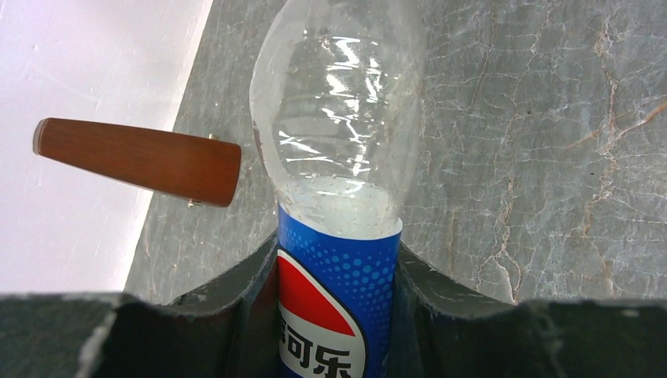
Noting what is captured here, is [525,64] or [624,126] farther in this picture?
[525,64]

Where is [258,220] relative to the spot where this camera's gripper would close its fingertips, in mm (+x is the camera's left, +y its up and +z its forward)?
(95, -17, 260)

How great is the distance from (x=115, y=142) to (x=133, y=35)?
0.946 feet

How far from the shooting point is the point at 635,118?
202 millimetres

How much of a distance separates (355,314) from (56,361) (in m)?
0.072

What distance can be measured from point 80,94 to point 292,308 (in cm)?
60.1

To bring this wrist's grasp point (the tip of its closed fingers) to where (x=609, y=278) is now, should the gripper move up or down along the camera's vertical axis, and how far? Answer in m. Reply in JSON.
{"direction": "down", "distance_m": 0.033}

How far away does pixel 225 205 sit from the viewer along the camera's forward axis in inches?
17.80

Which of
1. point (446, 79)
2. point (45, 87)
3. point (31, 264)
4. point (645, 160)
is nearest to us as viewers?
point (645, 160)

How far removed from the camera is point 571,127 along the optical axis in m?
0.222

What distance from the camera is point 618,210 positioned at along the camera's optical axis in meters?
0.200

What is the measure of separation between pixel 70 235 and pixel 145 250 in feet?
0.394

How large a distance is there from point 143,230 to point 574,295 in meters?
0.642

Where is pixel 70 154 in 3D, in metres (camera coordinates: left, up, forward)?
(0.269, 0.035, 0.338)

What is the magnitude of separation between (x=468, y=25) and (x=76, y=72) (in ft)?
1.821

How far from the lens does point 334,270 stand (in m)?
0.091

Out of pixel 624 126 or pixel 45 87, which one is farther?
pixel 45 87

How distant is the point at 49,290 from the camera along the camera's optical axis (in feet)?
1.866

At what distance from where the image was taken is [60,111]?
0.509 m

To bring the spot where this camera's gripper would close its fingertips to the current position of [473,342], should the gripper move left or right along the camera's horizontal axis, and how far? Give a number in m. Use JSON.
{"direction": "right", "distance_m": 0.021}

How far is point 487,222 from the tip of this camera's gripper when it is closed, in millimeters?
146

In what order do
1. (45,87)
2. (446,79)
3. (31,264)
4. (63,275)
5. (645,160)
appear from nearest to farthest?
(645,160), (446,79), (45,87), (31,264), (63,275)

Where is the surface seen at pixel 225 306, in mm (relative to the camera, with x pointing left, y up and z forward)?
(22, -22, 64)

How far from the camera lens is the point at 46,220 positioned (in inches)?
21.13

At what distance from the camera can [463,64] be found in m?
0.277

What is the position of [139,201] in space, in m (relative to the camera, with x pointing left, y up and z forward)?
(0.368, -0.020, 0.624)

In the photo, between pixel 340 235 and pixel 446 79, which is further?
pixel 446 79
